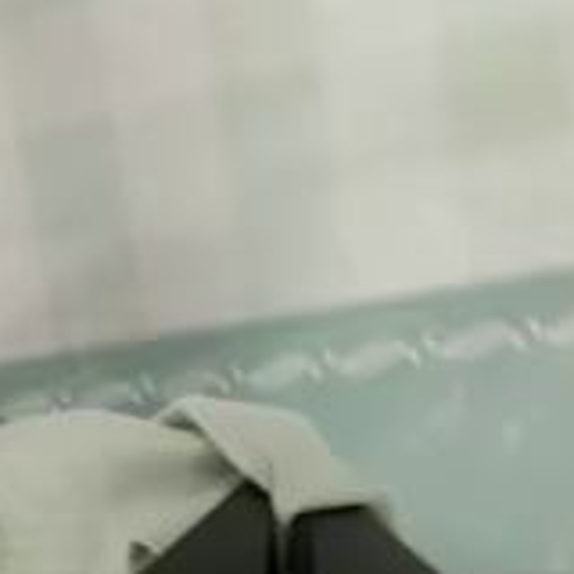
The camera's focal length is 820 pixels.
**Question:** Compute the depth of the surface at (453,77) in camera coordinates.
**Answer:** The surface at (453,77) sits 29.6cm from the camera.

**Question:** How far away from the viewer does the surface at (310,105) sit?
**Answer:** The surface at (310,105) sits 30.7cm from the camera.

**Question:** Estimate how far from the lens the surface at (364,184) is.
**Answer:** The surface at (364,184) lies at roughly 30.4cm from the camera.

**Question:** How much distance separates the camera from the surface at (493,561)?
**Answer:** The camera is separated from the surface at (493,561) by 29.2cm.

